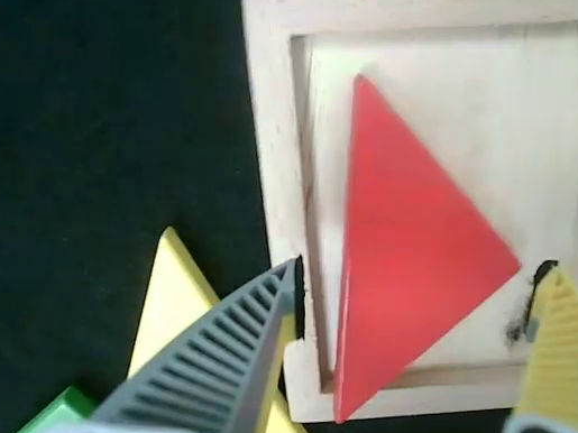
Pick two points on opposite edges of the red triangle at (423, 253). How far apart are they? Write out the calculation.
Physical span ≈ 4.6 cm
Edges: (343, 248), (516, 259)
Span in pixels = √((516 - 343)² + (259 - 248)²) = 173 px
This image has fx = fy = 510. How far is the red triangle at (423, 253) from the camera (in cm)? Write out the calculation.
Distance from the camera = focal length · physical span / span in pixels = 510 · 4.6 / 173 = 13.6 cm
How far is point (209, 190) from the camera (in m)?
0.133
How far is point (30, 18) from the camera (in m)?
0.119
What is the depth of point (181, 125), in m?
0.128
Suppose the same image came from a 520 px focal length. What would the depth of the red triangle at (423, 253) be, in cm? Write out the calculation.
Distance from the camera = focal length · physical span / span in pixels = 520 · 4.6 / 173 = 13.8 cm
